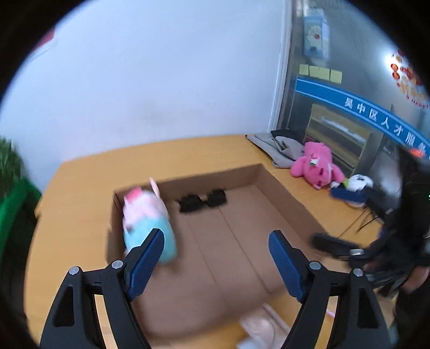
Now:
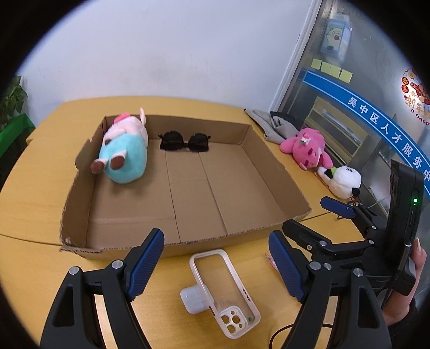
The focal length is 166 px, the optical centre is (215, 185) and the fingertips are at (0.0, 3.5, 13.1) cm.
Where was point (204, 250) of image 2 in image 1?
[250, 307]
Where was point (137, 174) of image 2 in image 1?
[171, 257]
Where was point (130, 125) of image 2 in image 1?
[147, 206]
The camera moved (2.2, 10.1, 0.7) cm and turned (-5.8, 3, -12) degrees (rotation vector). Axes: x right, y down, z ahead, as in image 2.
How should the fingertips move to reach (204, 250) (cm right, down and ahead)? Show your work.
In image 1: (250, 307)
Lens distortion: too large to triangulate
Depth by eye ≈ 25.3 cm
Right of the camera ≈ -1.9 cm
Down from the camera ≈ 10.5 cm
From the fingertips = (right, down, depth) - fingertips = (-1.9, 10.5, 25.3) - (0.0, 3.5, 13.1) = (-1.9, 7.0, 12.2) cm
If I closed now, would that point be between the fingertips? no
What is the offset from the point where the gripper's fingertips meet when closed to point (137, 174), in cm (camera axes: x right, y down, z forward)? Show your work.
In image 1: (171, 257)
Lens distortion: too large to triangulate
Depth by eye ≈ 27.7 cm
Right of the camera ≈ -14.3 cm
Down from the camera ≈ -2.0 cm
From the fingertips = (right, down, depth) - fingertips = (-14.3, -2.0, 27.7) - (0.0, 3.5, 13.1) = (-14.3, -5.5, 14.6) cm
If I closed now, would that point be between the fingertips? no
